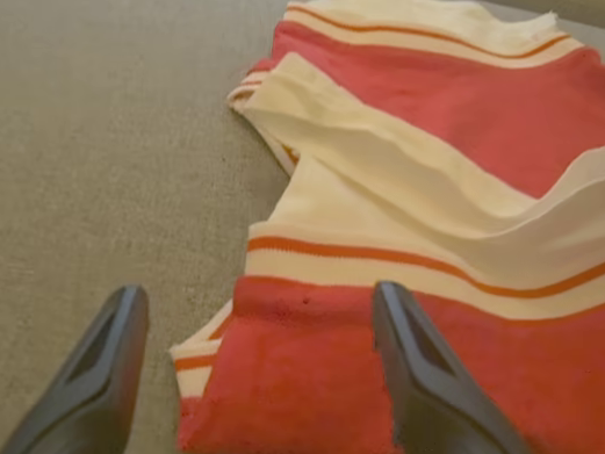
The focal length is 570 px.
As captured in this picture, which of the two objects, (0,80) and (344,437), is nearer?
(344,437)

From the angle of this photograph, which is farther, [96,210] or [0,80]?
[0,80]

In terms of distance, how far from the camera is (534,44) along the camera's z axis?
317 mm

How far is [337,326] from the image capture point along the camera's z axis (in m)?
0.155

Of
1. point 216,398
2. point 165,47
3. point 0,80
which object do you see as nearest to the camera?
point 216,398

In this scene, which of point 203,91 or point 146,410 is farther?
point 203,91

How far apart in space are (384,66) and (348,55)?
18 mm

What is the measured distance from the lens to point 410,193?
193 millimetres

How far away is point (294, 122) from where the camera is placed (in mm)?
197

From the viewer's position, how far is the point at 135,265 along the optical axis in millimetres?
173

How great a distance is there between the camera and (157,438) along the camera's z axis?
0.461ft

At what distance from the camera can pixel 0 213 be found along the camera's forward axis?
6.97 inches

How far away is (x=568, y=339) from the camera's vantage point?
177 mm

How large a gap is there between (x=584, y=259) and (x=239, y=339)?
0.383 ft

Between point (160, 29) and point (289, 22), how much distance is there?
2.51 inches

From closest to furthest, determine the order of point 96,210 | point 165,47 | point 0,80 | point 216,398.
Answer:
point 216,398
point 96,210
point 0,80
point 165,47

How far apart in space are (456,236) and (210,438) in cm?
9.9

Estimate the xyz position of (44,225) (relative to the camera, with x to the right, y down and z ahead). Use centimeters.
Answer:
(-8.3, 0.0, 17.7)

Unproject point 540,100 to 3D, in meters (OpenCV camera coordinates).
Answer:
(0.114, -0.060, 0.284)

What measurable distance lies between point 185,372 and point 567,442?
10.4 centimetres

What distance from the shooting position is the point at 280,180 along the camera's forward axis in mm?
214

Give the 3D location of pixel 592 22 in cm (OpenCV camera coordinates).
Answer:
(29.9, -21.1, 61.5)

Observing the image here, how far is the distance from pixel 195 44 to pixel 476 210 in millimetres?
161
